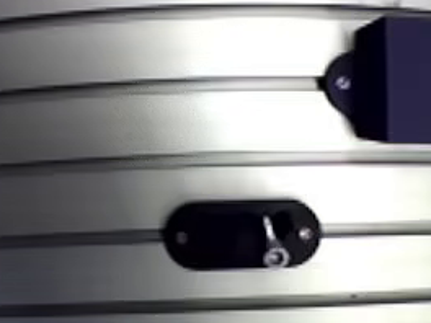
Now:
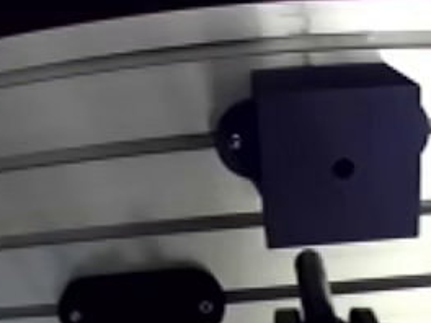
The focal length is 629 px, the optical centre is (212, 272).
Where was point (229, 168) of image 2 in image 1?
[334, 107]
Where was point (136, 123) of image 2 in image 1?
[258, 62]
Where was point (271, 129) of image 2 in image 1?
[395, 43]
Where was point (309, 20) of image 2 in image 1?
out of view
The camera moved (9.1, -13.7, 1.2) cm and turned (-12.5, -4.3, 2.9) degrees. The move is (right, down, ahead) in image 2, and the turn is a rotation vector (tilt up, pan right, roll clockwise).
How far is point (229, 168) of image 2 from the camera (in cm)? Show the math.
Same point in image 1: (334, 107)
Lens distortion: too large to triangulate
Depth by eye ~ 33.9 cm
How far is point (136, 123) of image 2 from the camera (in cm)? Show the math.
Same point in image 1: (258, 62)
Lens distortion: too large to triangulate
Depth by eye ~ 33.8 cm
